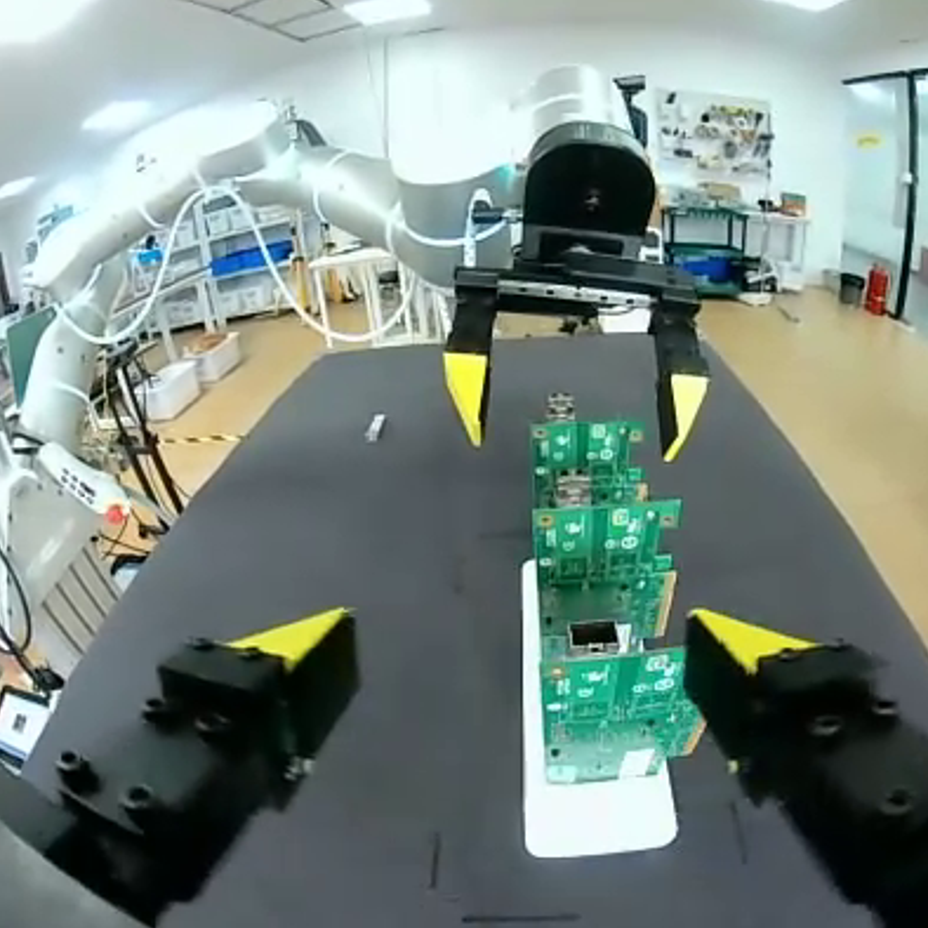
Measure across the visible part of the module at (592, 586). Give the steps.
Physical size: about 6.8 cm
Endpoints: (539, 590), (675, 581)
Apparent size = sqrt((675 - 539)^2 + (590 - 581)^2) = 136 px
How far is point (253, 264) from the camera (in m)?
3.812
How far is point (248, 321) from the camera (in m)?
4.146
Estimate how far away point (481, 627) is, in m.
0.333
